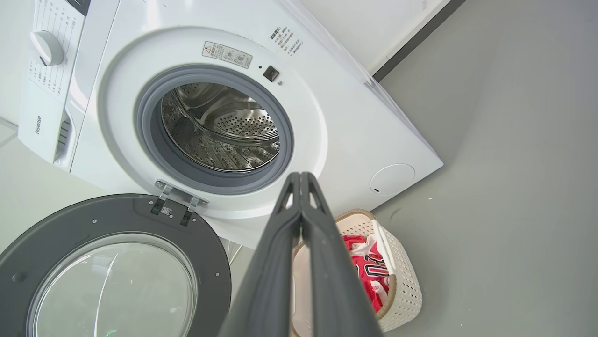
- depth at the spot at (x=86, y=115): 44 cm
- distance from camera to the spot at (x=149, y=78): 41 cm
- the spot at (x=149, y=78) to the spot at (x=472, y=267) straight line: 71 cm
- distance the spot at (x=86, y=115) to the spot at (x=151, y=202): 23 cm
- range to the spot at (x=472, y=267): 44 cm
